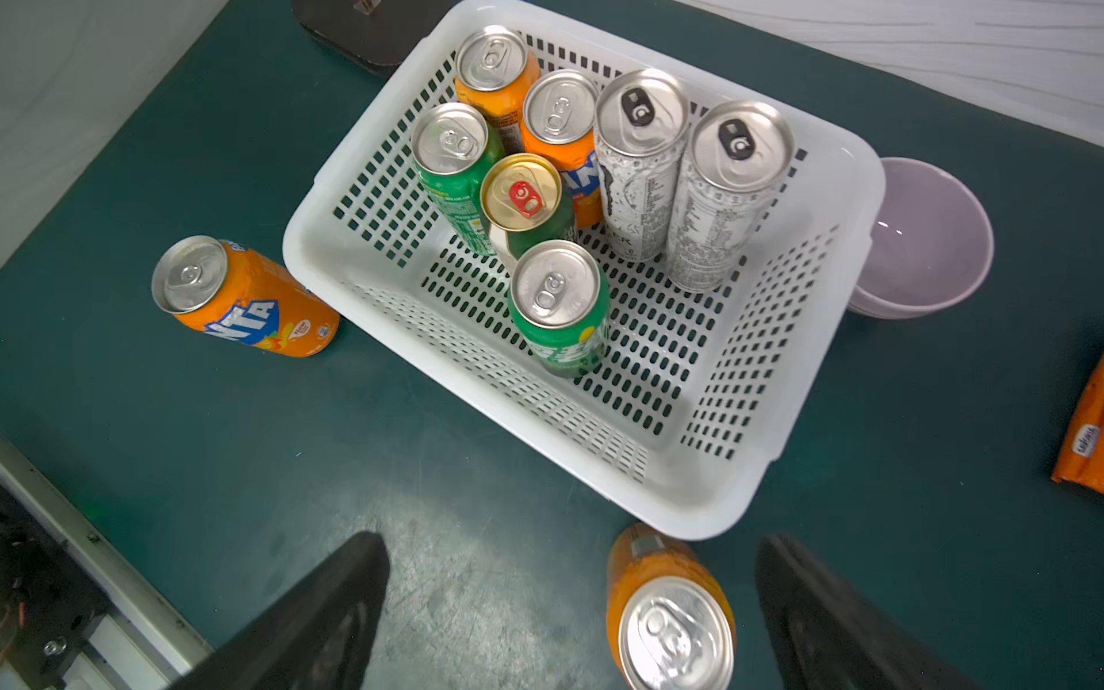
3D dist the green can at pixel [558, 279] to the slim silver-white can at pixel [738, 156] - 11.7cm
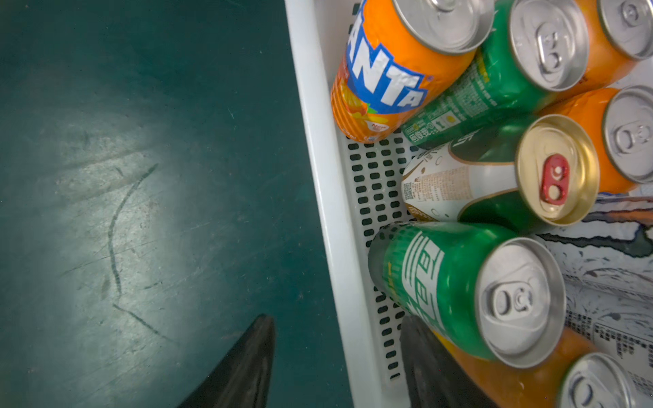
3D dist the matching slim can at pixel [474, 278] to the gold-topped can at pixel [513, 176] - 5.7cm
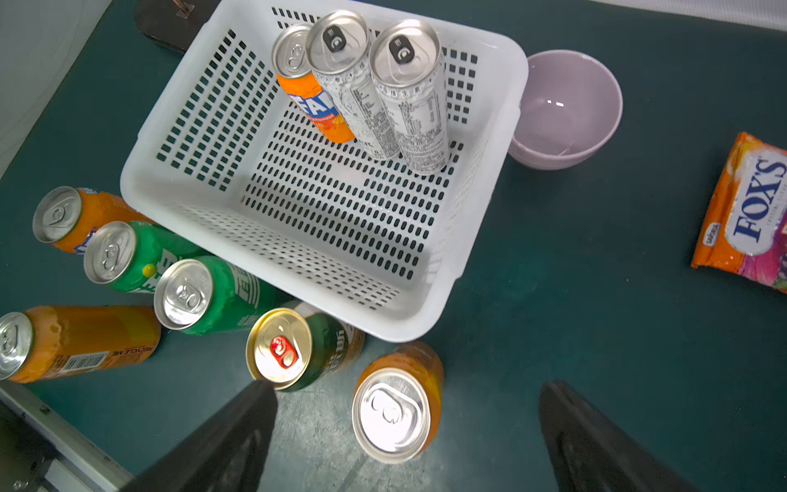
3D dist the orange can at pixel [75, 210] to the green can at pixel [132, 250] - 8.3cm
